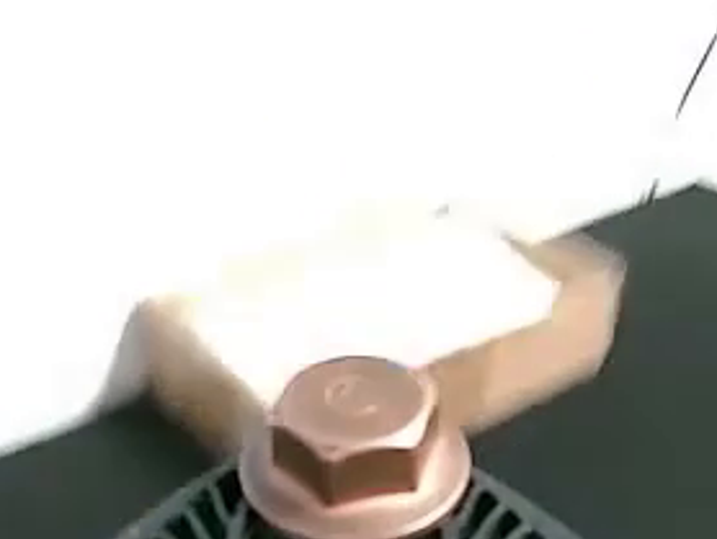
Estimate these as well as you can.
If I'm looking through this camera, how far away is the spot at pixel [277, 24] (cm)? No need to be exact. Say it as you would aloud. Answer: Forty-seven centimetres
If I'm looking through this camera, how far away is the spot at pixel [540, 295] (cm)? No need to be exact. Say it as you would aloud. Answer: Fifty-one centimetres
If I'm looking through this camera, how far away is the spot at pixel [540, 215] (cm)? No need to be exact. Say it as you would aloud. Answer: Sixty-five centimetres
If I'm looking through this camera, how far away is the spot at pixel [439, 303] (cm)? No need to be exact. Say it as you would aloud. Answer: Fifty centimetres
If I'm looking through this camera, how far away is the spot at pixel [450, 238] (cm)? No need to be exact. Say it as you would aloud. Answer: Fifty-five centimetres
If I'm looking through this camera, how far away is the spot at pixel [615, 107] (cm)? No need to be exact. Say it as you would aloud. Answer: Sixty-five centimetres
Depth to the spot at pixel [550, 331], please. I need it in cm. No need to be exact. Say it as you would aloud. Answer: Fifty-one centimetres
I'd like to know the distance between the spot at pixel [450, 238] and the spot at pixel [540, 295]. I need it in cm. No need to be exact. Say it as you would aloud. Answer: Six centimetres
